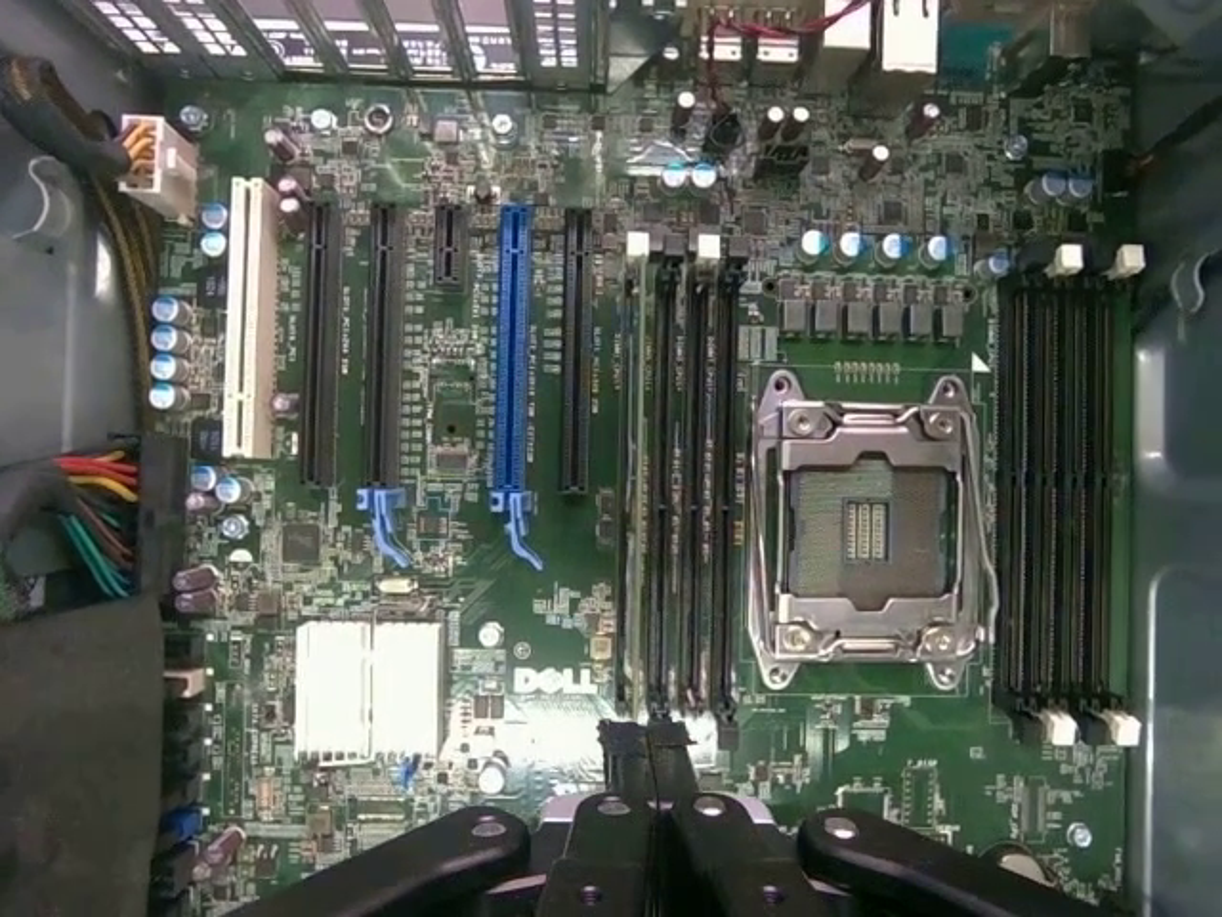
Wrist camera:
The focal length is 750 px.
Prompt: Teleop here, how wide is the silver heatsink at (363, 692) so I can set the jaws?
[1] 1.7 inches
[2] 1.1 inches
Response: 1

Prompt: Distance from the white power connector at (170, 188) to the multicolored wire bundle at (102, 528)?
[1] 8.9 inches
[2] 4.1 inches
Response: 2

